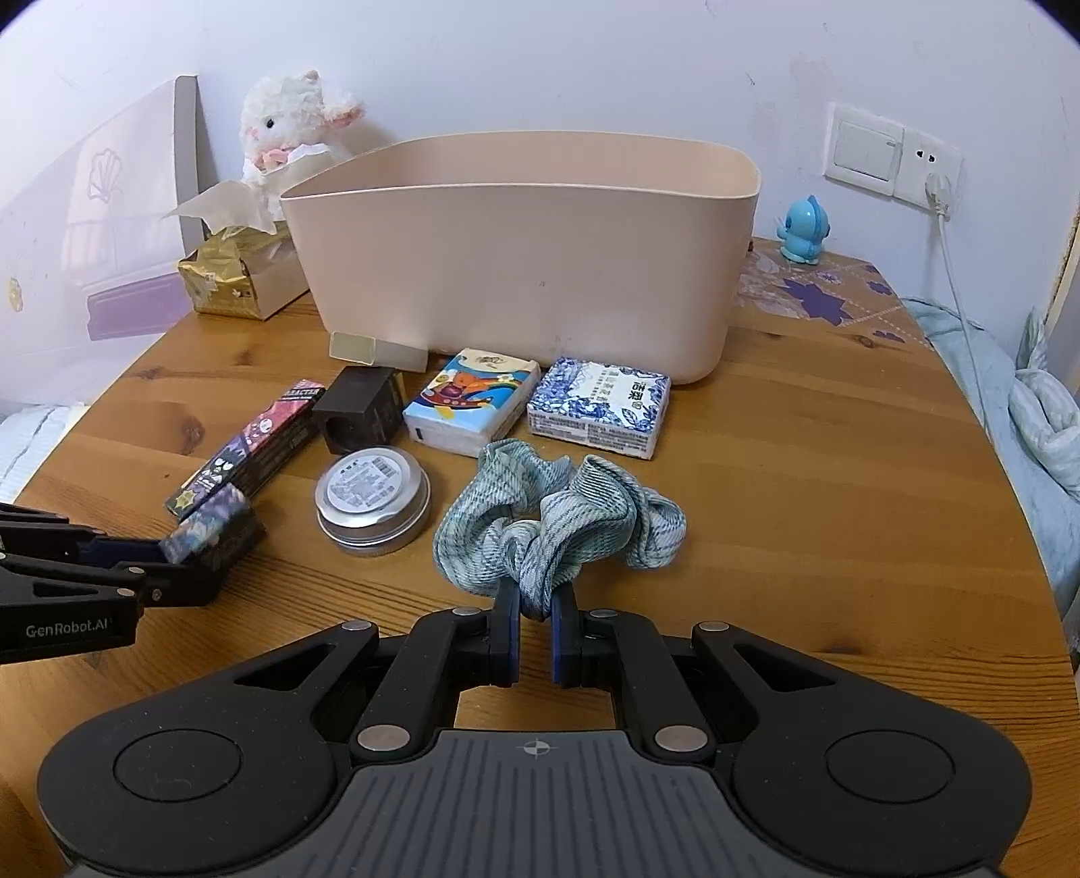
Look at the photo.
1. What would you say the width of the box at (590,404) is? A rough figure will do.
6 centimetres
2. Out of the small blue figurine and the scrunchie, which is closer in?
the scrunchie
